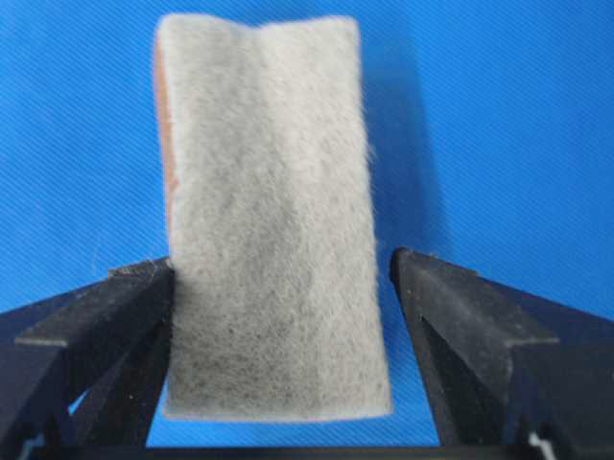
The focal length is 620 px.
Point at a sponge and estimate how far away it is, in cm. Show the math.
Position in the image: (278, 340)
Edge pixels: (267, 25), (278, 420)
Apparent span = sqrt((278 - 267)^2 + (420 - 25)^2) = 395 px
Real span ≈ 10.2 cm
Distance = focal length * real span / apparent span = 620 * 10.2 / 395 = 16.0 cm
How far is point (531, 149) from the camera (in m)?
0.202
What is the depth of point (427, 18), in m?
0.206
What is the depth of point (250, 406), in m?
0.153
